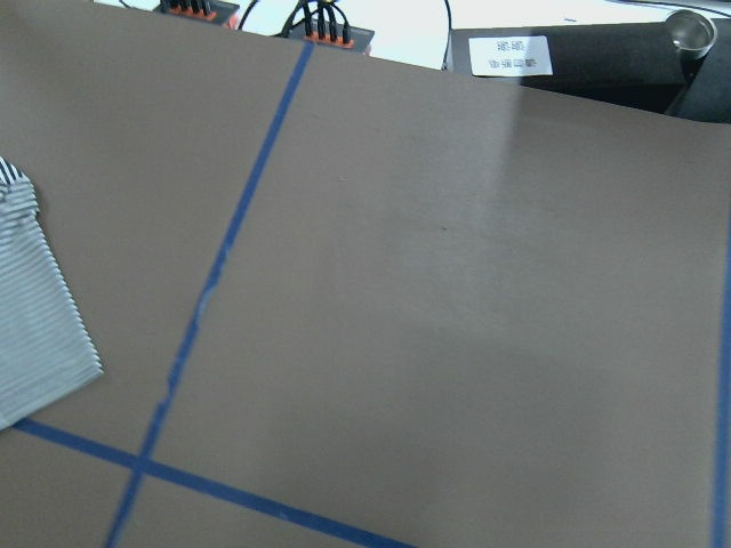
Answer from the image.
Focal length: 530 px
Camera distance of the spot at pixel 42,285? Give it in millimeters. 443 mm
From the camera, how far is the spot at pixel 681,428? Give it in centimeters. 38.2 cm
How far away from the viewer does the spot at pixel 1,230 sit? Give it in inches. 18.2 in
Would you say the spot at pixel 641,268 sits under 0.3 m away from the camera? no
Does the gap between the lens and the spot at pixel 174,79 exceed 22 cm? yes
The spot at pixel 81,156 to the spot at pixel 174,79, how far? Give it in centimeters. 11.4 cm
